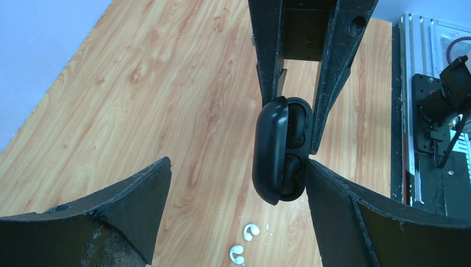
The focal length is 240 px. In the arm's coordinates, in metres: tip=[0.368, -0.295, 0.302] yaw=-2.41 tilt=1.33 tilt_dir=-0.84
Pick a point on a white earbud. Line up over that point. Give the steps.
White earbud: pixel (250, 226)
Spot straight below the gripper: (235, 218)
Offset right in the picture ≈ 0.027 m
Offset up in the picture ≈ -0.013 m
Picture right, in the arm's axes = (cos(yaw), sin(yaw)) = (cos(-2.41), sin(-2.41)) = (-0.744, -0.668)
Picture up, in the arm's axes = (-sin(yaw), cos(yaw)) = (0.668, -0.744)
Move = offset right · picture right + offset up · picture up = 0.027 · (-0.744, -0.668) + (-0.013) · (0.668, -0.744) = (-0.029, -0.008) m
Goal = tip + move = (0.368, -0.295) + (-0.029, -0.008) = (0.339, -0.303) m
Distance to move = √((-0.029)² + (-0.008)²) = 0.030 m
Lined up already (within 0.02 m)? 0.030 ≥ 0.02, so no
